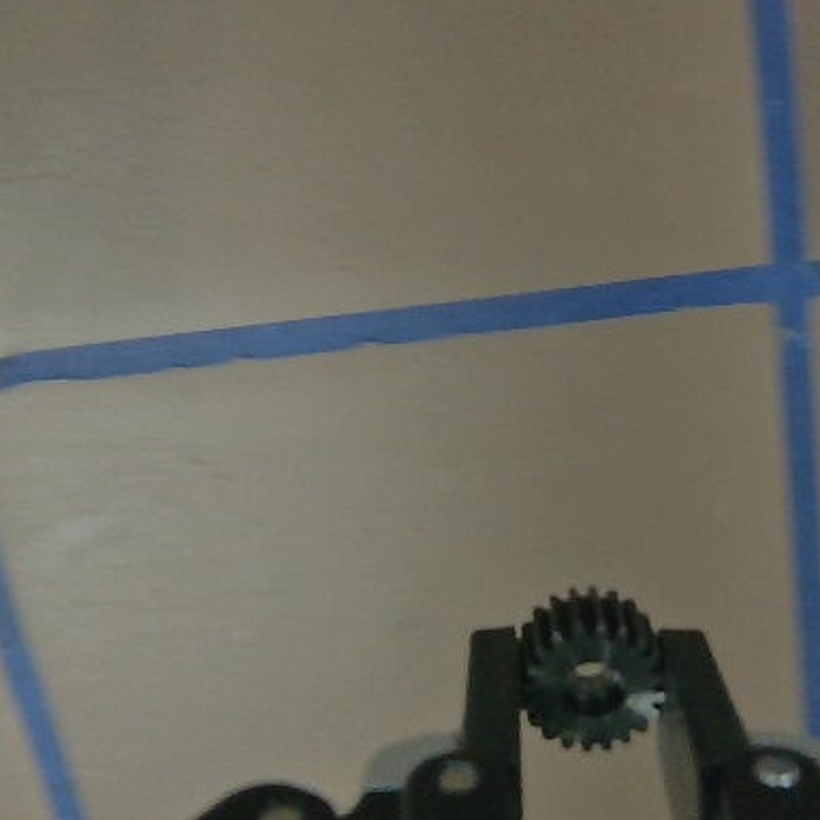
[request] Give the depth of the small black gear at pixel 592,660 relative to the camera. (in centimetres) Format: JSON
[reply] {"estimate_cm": 14.2}
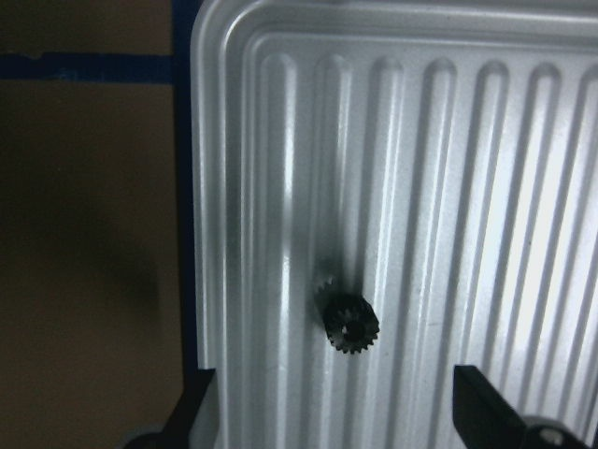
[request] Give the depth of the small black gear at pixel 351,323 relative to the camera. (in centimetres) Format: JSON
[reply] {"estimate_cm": 17.5}
